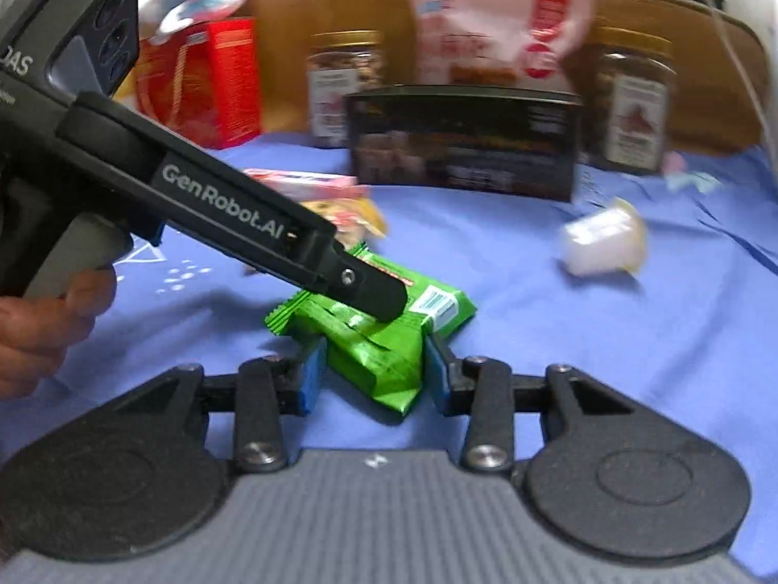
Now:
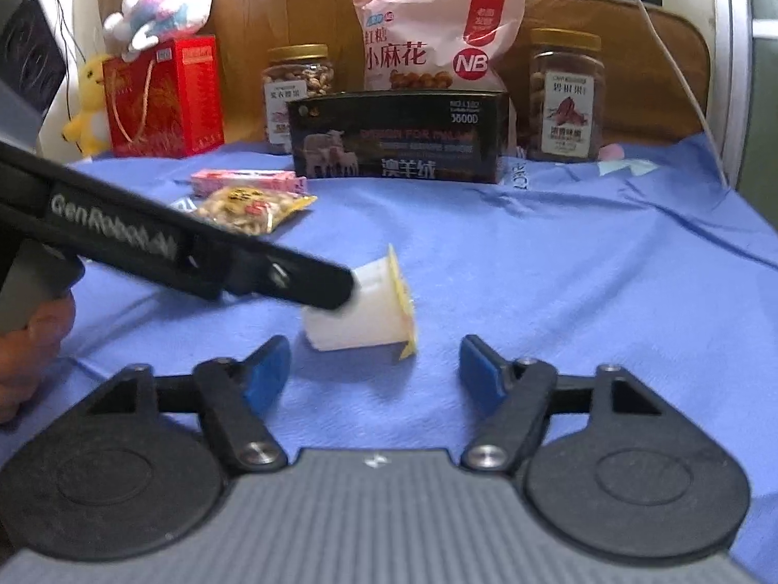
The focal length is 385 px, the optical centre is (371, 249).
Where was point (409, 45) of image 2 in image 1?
[470, 36]
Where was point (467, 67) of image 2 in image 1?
[533, 64]
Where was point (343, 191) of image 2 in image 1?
[407, 202]
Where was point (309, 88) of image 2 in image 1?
[359, 78]
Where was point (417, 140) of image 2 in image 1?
[491, 147]
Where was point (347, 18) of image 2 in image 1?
[397, 2]
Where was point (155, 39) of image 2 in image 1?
[187, 21]
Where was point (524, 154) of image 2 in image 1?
[588, 160]
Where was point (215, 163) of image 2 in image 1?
[256, 157]
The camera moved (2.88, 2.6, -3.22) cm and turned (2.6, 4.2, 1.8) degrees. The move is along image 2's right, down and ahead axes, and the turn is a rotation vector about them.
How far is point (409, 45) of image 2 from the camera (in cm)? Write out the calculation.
Match in image 1: (470, 36)
Lens distortion: too large to triangulate
Depth by eye ≈ 42.8 cm
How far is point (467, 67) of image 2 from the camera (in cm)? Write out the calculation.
Match in image 1: (533, 64)
Lens distortion: too large to triangulate
Depth by eye ≈ 40.4 cm
